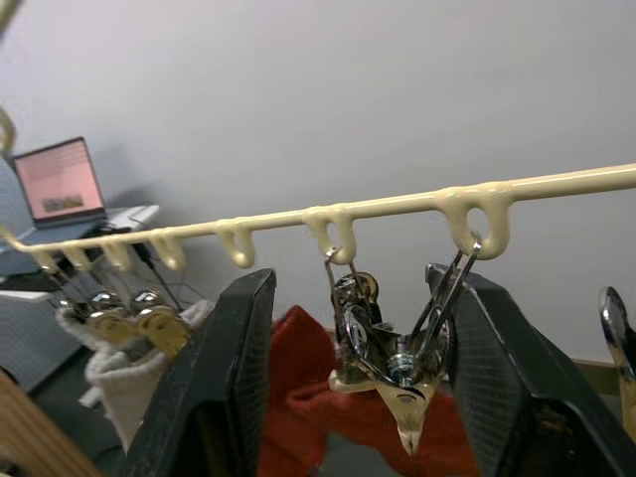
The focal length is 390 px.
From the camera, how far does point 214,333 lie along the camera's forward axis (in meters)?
0.07

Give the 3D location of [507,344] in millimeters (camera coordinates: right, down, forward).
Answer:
(33, 19, 67)

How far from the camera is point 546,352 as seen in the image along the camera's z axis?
0.215 feet

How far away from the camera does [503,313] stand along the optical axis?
74mm

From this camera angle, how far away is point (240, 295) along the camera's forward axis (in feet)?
0.27

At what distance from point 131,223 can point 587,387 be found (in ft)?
3.39

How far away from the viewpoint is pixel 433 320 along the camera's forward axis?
3.54 inches

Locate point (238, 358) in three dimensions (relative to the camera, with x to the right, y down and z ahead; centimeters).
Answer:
(-1.4, 2.1, 6.6)

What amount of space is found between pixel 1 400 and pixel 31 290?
0.50 metres

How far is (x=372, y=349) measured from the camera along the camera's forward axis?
97 millimetres

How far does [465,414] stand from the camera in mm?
80

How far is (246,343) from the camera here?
0.07 meters

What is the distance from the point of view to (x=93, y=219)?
3.395 feet

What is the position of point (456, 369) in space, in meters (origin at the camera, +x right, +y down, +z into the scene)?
(0.031, 0.029, 0.085)
